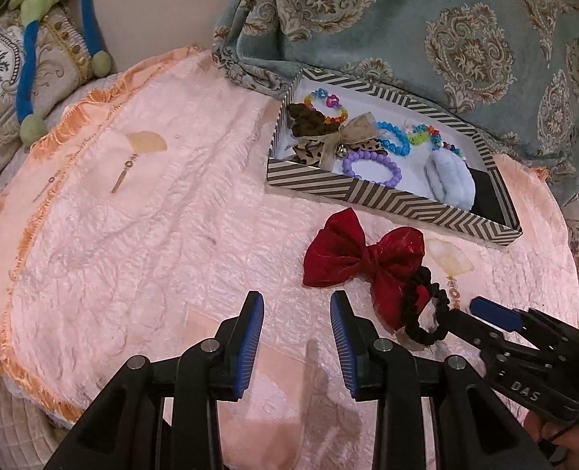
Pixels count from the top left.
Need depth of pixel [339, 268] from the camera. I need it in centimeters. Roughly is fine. 19
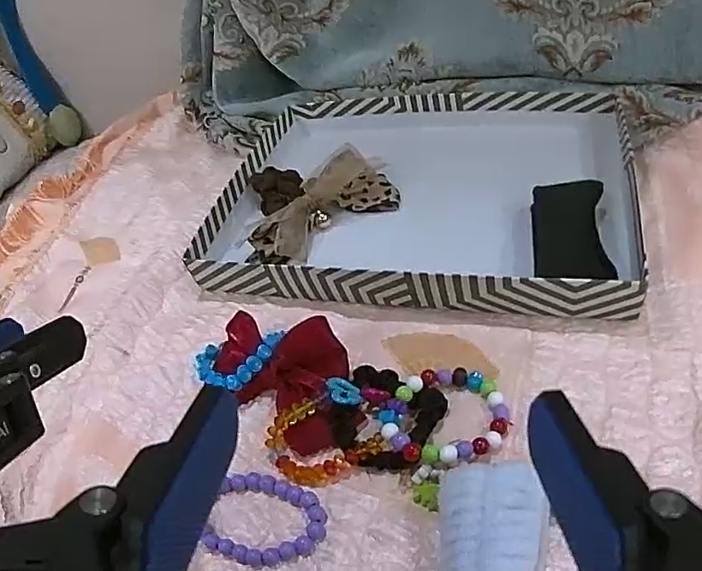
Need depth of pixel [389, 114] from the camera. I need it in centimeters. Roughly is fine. 49
